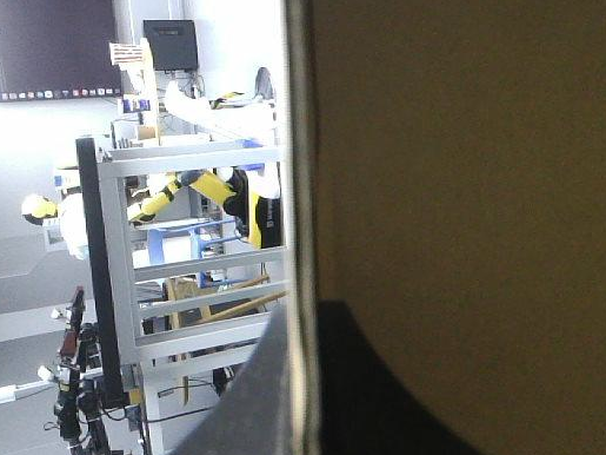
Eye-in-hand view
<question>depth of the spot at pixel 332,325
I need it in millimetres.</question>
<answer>105 mm</answer>
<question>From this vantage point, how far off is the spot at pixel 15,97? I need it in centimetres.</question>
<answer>473.0 cm</answer>
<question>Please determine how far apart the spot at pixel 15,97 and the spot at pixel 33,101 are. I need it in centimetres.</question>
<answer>13.2 cm</answer>
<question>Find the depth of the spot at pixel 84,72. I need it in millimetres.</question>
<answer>4942 mm</answer>
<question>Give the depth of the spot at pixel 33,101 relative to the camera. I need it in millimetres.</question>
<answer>4790 mm</answer>
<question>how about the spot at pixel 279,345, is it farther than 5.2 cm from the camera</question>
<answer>yes</answer>
